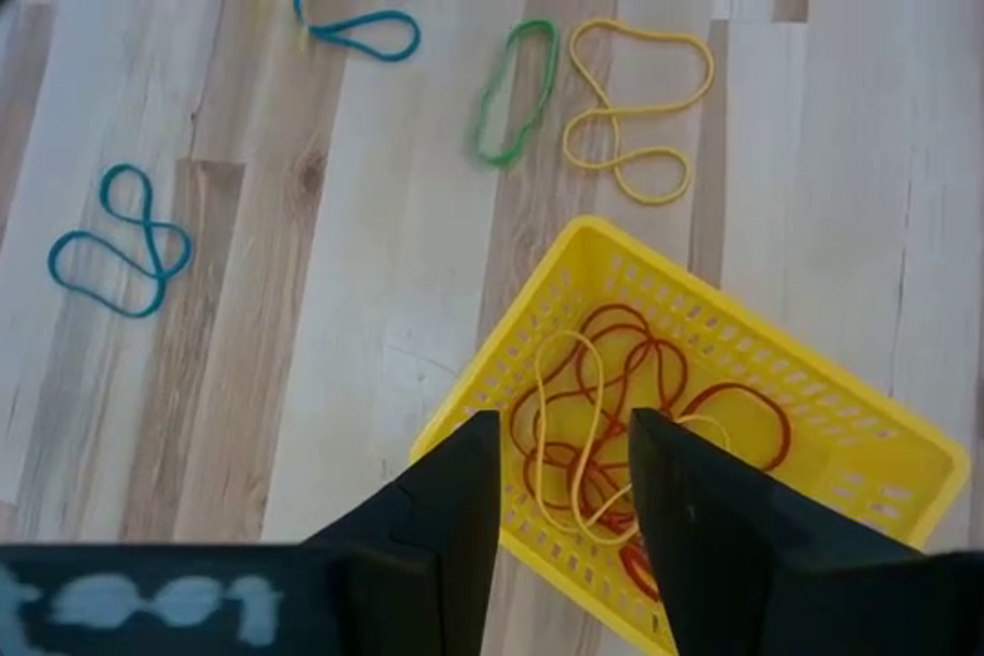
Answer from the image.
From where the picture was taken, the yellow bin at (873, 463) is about 21.9 cm away.
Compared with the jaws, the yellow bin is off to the right.
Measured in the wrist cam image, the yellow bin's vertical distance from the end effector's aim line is 6.5 cm down.
